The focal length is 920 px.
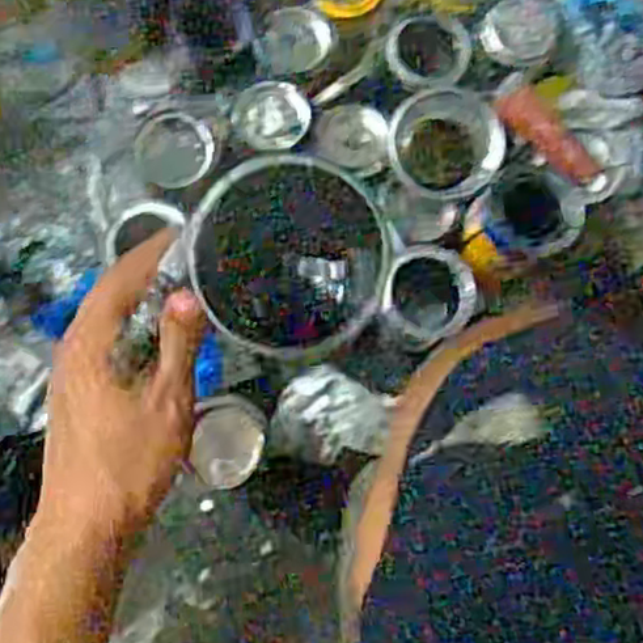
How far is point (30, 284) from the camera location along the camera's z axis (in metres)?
0.802

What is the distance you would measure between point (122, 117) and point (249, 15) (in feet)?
0.509

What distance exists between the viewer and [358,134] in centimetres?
77.0

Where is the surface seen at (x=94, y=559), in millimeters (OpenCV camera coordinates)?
(-101, 104, 417)

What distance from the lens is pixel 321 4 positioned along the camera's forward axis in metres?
0.786

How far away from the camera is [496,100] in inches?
30.16

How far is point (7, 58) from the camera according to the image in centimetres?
80.5

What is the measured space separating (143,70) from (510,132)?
0.331 meters

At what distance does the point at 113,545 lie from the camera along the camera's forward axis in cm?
42.4

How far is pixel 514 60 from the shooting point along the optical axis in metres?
0.757

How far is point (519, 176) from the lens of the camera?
758 millimetres

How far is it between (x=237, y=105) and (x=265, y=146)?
4.5 centimetres

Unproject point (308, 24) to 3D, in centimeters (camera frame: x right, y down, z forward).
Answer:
(-1.1, -26.3, 78.9)

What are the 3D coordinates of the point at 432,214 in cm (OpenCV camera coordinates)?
(9.2, -9.1, 77.4)

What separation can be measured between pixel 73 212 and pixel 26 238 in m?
0.048

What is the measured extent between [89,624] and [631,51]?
24.95 inches

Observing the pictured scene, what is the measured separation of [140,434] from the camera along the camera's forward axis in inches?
17.19
